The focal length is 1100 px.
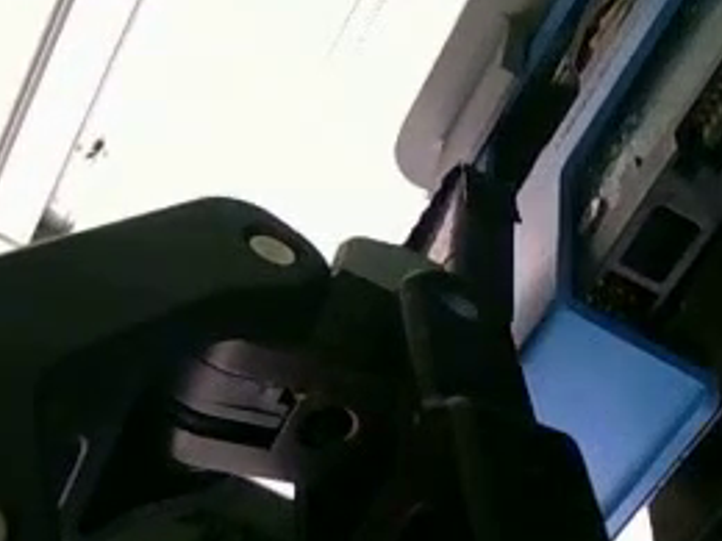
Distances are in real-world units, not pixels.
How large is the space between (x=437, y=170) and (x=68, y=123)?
0.096 m

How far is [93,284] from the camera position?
97 millimetres

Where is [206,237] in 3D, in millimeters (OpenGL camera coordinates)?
(-15, 3, -111)

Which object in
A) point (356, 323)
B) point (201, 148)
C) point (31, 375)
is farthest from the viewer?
point (201, 148)

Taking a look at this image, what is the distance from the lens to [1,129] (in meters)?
0.299

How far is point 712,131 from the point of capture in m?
0.118

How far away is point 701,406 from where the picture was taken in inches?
4.86

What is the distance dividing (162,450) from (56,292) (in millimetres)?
22

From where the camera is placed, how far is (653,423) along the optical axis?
0.126 metres

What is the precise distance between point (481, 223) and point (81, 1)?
0.169 m

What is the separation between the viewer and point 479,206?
148 millimetres

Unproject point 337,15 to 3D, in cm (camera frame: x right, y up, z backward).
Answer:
(-0.5, 6.0, -27.1)

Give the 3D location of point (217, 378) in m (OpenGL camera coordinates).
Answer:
(-0.013, -0.011, -0.108)

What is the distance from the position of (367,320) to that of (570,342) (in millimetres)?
25

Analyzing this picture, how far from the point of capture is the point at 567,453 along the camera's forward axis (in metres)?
0.095

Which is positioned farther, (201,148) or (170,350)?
(201,148)

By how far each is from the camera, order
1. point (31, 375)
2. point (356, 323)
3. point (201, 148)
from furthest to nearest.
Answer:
point (201, 148) > point (356, 323) > point (31, 375)

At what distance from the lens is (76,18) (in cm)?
28.2

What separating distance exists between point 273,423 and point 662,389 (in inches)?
1.77

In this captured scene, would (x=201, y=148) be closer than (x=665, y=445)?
No

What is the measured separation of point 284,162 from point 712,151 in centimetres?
18.2

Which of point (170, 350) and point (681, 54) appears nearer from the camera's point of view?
point (170, 350)

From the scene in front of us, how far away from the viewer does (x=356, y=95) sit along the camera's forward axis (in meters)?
0.278
